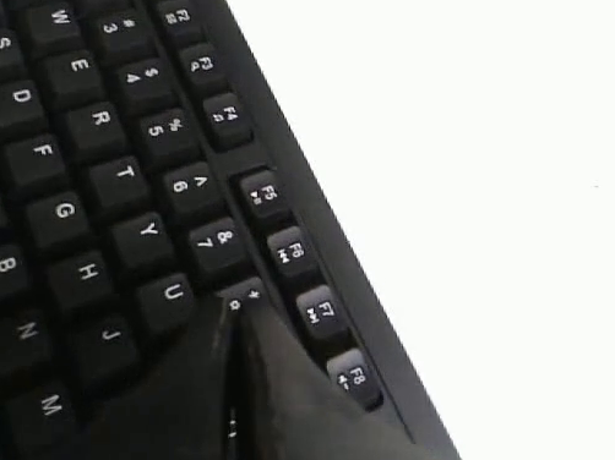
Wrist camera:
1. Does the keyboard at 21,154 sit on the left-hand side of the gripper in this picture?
yes
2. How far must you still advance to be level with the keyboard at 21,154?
~0.064 meters
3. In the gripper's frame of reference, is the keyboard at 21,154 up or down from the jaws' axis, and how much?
up 0.027 meters
